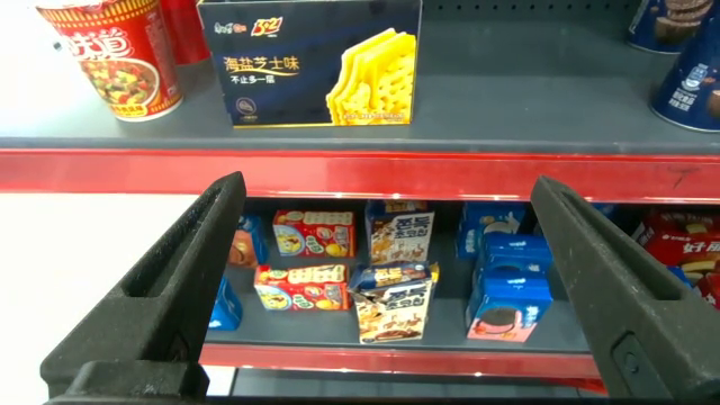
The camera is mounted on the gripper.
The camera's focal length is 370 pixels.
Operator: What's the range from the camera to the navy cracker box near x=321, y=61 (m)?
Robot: Approximately 0.283 m.
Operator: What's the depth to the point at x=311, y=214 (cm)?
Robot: It's about 67.4 cm away.
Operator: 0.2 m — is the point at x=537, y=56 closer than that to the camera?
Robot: no
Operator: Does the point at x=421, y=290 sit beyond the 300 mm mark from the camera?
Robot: yes
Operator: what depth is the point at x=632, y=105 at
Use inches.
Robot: Roughly 13.7 in.
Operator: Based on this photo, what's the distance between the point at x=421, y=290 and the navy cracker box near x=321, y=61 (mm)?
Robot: My estimate is 341 mm.
